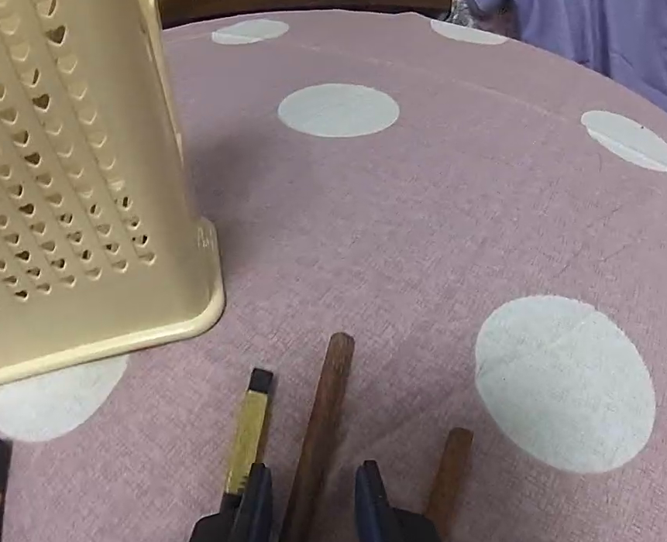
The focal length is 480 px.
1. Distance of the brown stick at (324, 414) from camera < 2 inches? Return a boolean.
False
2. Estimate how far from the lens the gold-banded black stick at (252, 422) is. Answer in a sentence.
The range from the camera to the gold-banded black stick at (252, 422) is 5.1 inches.
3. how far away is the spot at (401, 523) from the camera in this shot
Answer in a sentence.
In this image, the depth of the spot at (401, 523) is roughly 3.4 inches.
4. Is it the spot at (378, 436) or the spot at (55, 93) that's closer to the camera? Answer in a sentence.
Weighing the spot at (378, 436) against the spot at (55, 93) for camera distance, the nearer is the spot at (55, 93).
